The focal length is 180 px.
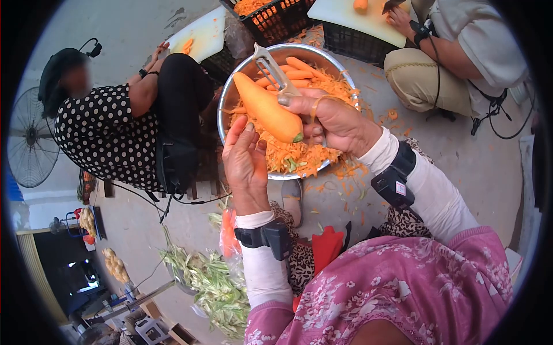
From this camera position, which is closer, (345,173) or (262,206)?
(262,206)

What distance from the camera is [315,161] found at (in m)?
0.58

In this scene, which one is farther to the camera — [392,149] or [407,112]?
[407,112]

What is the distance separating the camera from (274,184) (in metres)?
0.79

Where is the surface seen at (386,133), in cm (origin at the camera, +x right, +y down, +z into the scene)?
(14.0, -4.5, 19.4)

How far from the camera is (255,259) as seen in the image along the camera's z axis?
272 mm

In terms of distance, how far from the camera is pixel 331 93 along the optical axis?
0.59 metres

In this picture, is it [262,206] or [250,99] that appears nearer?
[250,99]

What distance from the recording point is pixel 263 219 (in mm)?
274

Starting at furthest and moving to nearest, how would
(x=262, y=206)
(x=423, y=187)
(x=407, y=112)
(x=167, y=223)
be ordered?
(x=167, y=223), (x=407, y=112), (x=262, y=206), (x=423, y=187)

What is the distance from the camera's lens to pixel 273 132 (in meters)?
0.21

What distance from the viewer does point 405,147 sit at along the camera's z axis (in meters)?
0.19

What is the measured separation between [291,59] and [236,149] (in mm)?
586

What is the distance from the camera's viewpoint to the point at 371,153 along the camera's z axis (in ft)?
0.68

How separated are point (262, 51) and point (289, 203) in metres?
0.60

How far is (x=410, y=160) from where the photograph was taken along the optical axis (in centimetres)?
18.9

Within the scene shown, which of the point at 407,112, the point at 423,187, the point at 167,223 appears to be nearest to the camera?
the point at 423,187

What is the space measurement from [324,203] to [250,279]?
513mm

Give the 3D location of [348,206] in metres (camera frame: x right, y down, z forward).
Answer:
(0.296, 0.163, 0.689)

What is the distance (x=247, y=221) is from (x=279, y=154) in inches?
14.27

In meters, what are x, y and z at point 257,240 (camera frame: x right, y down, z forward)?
(-0.033, 0.118, 0.269)

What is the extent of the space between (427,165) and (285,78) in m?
0.23

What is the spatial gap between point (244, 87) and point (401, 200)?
265 millimetres
